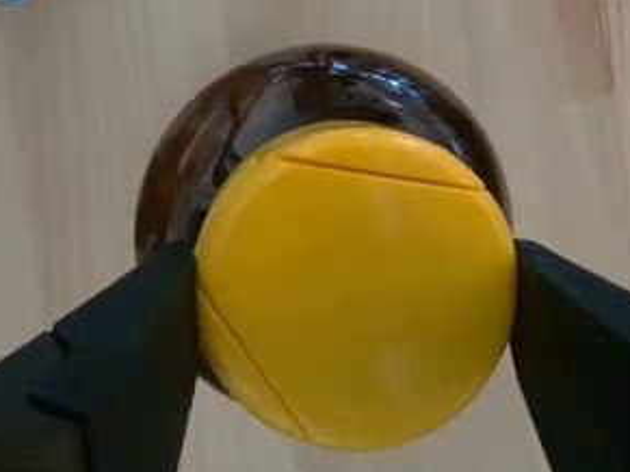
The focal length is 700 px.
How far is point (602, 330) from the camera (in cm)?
7.6
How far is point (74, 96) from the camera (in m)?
0.251
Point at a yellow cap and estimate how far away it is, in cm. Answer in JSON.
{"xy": [353, 241], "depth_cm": 9.6}
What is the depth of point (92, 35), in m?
0.250
